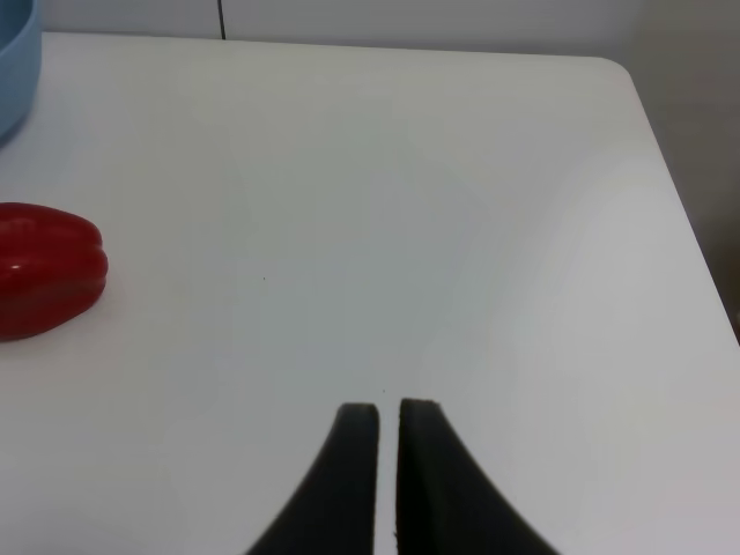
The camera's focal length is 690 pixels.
Along the approach direction, how far is the pepper past the fingertips?
A) 46.4 cm
B) 27.1 cm
=> B) 27.1 cm
Which way should the end effector shift to line up with the pepper, left or right?
A) left
B) right
=> A) left
